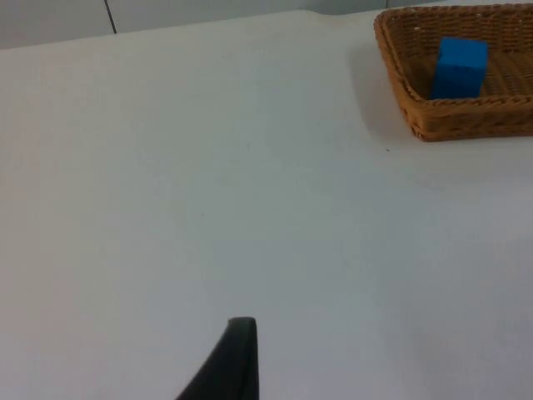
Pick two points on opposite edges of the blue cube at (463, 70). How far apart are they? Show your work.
Physical span ≈ 4.9 cm
Endpoints: (436, 66), (484, 74)
Span in pixels = √((484 − 436)² + (74 − 66)²) = 49 px
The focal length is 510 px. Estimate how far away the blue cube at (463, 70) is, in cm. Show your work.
Distance from the camera = focal length × physical span / span in pixels = 510 × 4.9 / 49 = 51.0 cm
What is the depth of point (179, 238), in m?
0.483
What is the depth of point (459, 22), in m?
0.616
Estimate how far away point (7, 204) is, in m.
0.519
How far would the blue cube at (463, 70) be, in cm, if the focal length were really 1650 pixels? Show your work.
Distance from the camera = focal length × physical span / span in pixels = 1650 × 4.9 / 49 = 165.0 cm
